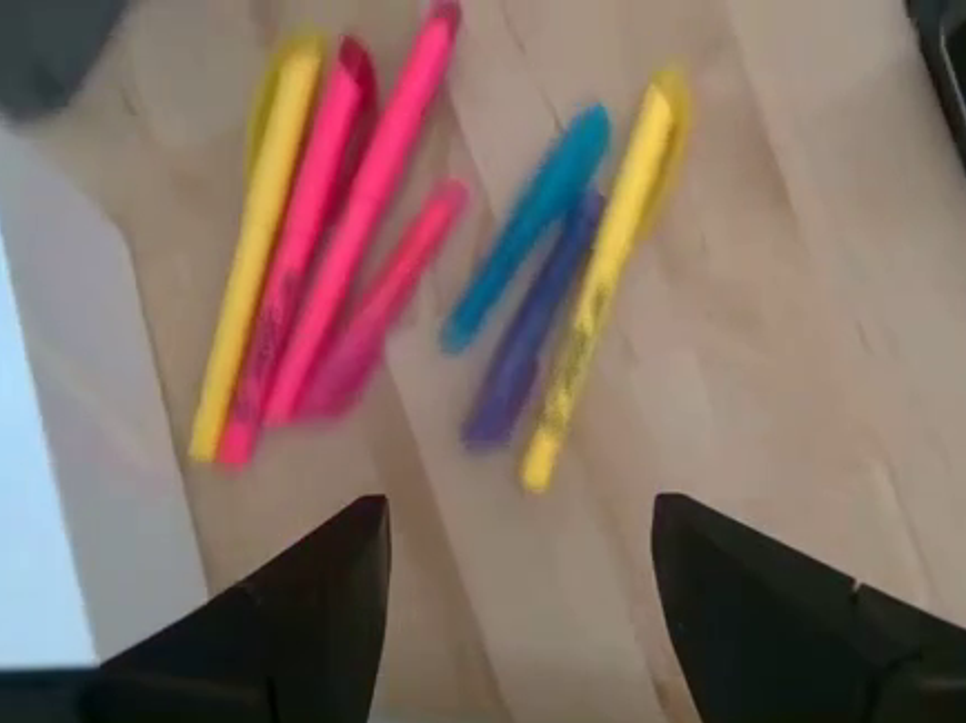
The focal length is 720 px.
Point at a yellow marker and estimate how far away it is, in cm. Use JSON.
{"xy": [666, 114], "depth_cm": 21.9}
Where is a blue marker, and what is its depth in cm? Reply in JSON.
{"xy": [573, 159], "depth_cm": 22.0}
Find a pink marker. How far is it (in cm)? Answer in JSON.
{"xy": [350, 96], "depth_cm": 21.8}
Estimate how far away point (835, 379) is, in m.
0.229
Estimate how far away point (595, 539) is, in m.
0.227
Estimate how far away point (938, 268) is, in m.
0.230
